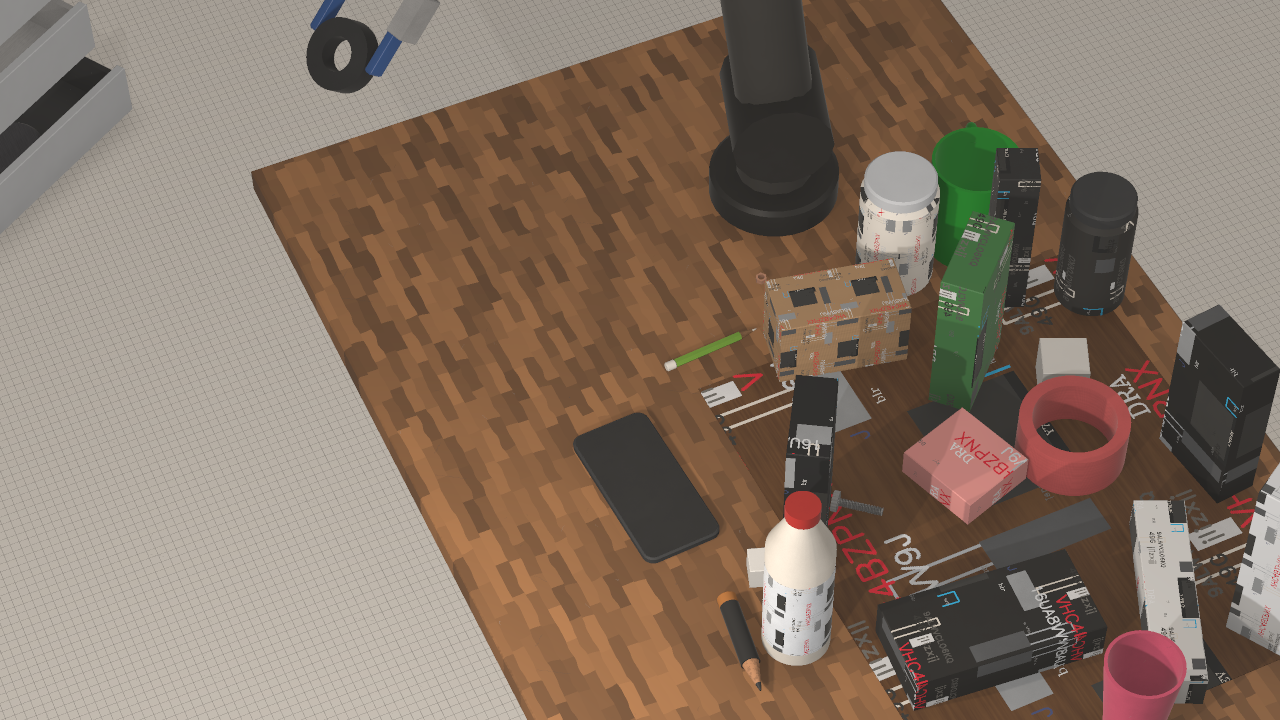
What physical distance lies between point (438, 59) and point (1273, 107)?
3.543ft

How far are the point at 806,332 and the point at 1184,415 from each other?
1.131 feet

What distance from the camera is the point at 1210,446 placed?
8.822ft

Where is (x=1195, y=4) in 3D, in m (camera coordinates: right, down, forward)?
(0.735, -0.470, 4.045)

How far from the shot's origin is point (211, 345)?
145.13 inches

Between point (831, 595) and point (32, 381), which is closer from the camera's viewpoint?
point (831, 595)

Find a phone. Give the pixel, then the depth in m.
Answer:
(646,487), 2.730 m

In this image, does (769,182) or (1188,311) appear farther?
(1188,311)

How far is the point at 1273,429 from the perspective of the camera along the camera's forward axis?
11.784 feet

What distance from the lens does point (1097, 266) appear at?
9.187ft

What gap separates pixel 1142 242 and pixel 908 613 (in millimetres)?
1294

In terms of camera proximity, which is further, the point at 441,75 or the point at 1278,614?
the point at 441,75

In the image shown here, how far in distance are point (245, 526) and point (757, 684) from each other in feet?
3.54

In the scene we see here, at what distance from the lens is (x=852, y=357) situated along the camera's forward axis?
9.219 ft

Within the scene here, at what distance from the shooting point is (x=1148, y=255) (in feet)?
12.35

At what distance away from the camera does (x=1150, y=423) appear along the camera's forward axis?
278.1cm

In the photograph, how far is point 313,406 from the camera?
142.73 inches

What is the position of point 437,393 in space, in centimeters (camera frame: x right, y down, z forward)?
(-18.6, 3.1, 281.1)
